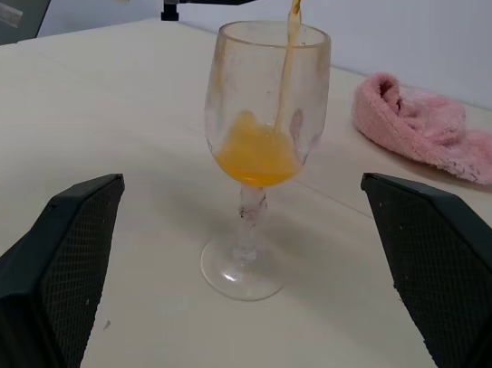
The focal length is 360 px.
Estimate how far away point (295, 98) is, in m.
0.179
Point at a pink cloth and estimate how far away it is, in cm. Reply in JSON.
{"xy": [420, 126], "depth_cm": 40.4}
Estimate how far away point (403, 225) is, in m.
0.083
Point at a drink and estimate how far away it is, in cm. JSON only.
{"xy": [255, 155], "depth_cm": 19.6}
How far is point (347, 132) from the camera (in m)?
0.464
